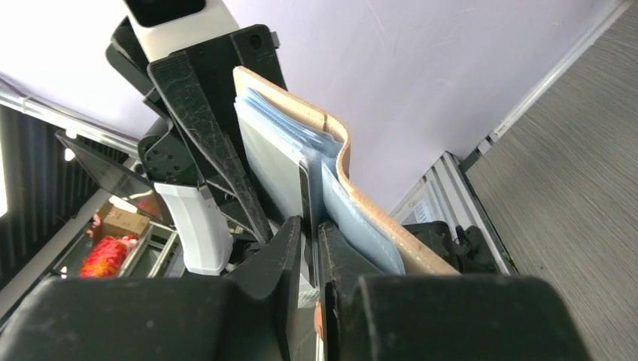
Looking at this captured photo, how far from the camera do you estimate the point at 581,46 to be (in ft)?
1.619

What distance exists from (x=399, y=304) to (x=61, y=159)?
4.234 metres

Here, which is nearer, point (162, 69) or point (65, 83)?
point (162, 69)

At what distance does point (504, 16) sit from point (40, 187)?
404.8 cm

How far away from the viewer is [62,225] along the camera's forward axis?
378.4 centimetres

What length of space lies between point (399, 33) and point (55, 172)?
3961mm

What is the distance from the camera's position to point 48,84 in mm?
635

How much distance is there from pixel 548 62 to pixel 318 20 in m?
0.407

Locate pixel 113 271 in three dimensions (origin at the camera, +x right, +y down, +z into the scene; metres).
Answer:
(-2.110, 0.916, 3.385)

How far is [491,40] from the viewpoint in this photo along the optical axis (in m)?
0.550

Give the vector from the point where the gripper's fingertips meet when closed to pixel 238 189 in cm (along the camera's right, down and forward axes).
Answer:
(-3.6, -1.5, 1.6)

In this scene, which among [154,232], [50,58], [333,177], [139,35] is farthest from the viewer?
[154,232]

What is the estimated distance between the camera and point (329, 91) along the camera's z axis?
62.0cm

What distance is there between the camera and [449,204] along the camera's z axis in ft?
2.001

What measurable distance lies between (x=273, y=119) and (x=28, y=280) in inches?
177.04

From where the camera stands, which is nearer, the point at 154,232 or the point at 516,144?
the point at 516,144

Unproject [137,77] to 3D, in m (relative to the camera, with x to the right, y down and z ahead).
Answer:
(-0.148, -0.089, 0.269)

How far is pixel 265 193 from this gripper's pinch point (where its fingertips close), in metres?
0.031

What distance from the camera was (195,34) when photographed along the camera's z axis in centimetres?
18.9

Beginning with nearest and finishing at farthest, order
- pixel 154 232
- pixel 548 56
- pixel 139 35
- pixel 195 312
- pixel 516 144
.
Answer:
pixel 195 312 → pixel 139 35 → pixel 516 144 → pixel 548 56 → pixel 154 232

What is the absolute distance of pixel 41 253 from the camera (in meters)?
3.529

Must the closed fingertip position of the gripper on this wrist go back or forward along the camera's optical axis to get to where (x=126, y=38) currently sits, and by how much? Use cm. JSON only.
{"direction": "forward", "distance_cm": 9.0}

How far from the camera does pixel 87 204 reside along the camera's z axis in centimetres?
405.8

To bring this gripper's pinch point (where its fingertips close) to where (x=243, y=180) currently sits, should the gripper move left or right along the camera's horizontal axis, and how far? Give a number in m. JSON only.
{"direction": "left", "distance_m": 0.033}

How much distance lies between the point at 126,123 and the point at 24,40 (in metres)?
0.209

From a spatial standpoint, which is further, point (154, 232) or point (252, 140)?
point (154, 232)

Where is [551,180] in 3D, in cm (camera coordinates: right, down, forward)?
(31.7, -0.5, 43.3)
